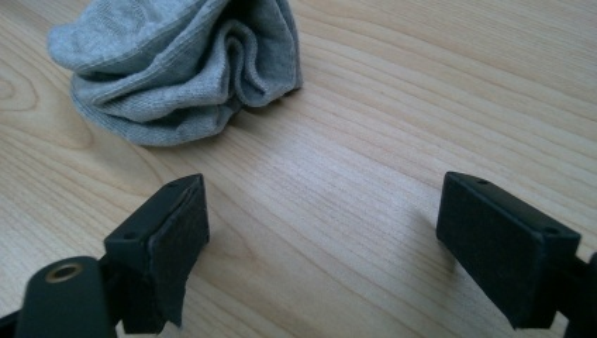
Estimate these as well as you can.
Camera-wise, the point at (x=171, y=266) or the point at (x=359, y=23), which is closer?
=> Pretty sure it's the point at (x=171, y=266).
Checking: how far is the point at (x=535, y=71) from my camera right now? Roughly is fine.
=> Close to 14 cm.
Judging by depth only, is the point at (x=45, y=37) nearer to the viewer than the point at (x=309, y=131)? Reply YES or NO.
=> NO
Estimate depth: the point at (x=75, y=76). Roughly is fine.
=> It's about 11 cm away.
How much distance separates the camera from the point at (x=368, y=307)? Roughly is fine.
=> Somewhere near 9 cm.
